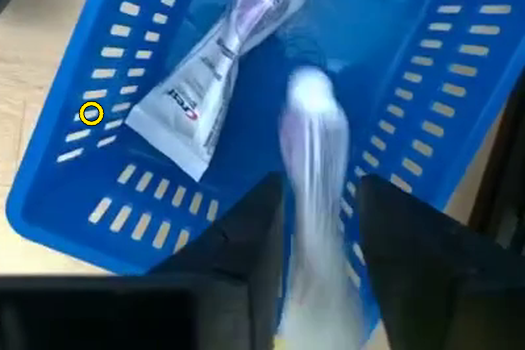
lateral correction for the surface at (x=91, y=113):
Left
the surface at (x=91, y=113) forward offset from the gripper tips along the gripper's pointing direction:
0.029 meters
